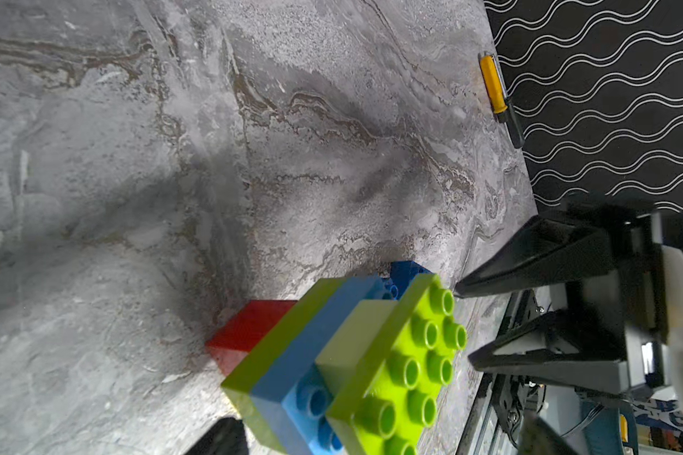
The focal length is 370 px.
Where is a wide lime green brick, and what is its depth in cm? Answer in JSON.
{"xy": [385, 370], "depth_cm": 11.3}
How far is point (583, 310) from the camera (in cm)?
22.4
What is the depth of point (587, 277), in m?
0.200
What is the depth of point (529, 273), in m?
0.202
